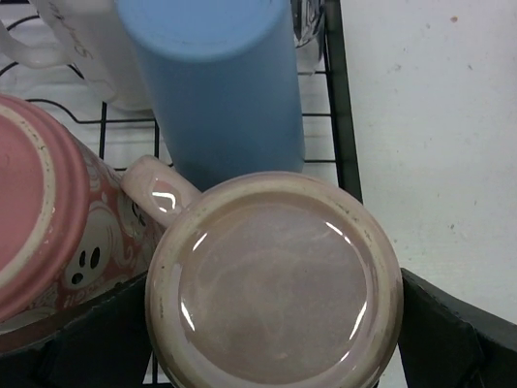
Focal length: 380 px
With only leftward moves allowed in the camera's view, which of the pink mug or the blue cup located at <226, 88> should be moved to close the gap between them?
the blue cup
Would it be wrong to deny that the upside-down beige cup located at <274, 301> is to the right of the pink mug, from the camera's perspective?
yes
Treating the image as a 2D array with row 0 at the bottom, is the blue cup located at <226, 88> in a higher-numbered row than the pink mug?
yes
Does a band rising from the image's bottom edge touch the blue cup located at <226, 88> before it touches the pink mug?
no
